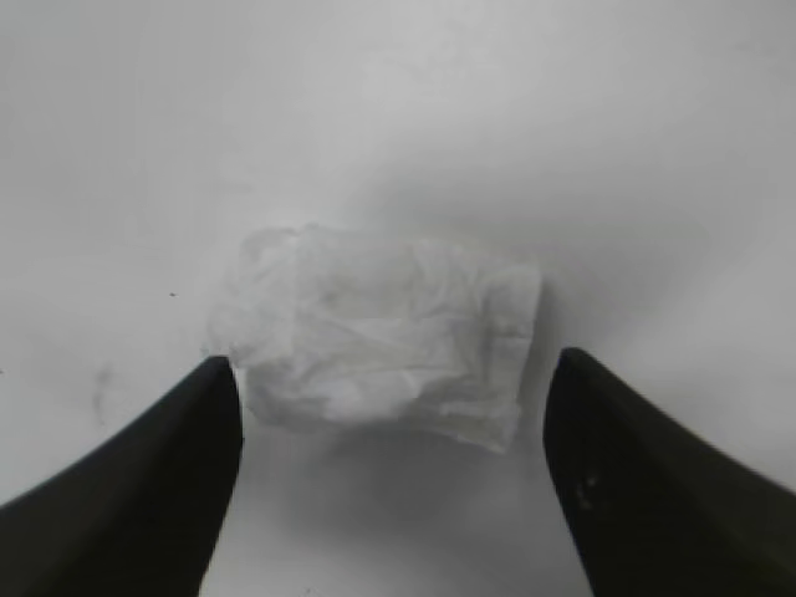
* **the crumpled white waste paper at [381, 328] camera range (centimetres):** 13.1
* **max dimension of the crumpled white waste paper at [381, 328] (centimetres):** 7.2
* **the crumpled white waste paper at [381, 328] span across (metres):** 0.041
